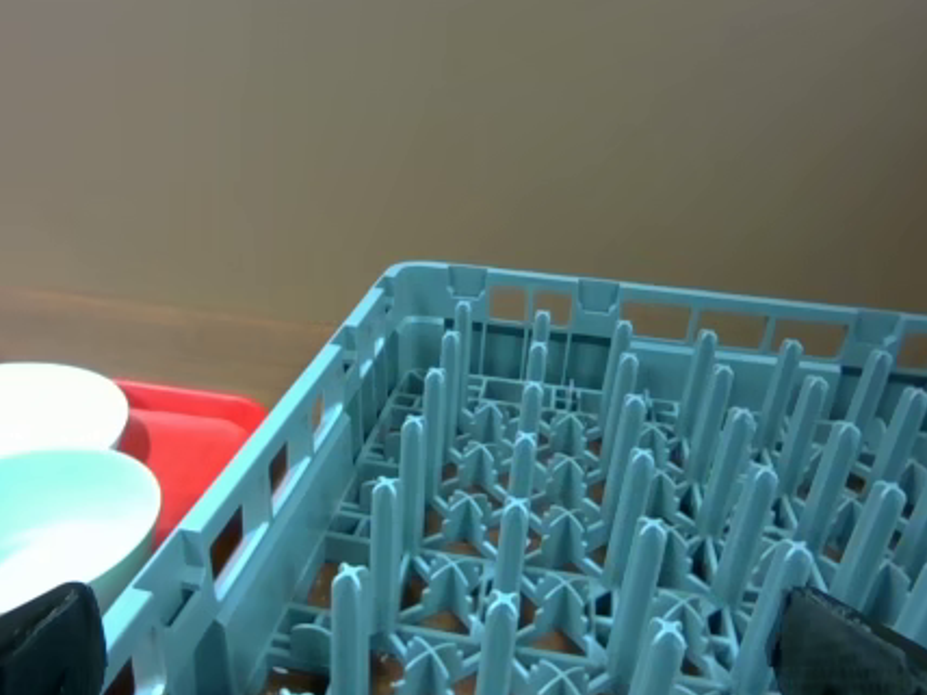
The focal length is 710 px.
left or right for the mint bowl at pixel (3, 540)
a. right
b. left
b.
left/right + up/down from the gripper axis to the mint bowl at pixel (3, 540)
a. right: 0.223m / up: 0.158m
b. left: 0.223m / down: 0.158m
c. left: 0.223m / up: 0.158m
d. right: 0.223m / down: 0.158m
b.
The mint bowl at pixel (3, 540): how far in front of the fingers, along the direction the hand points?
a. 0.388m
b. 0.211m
b.
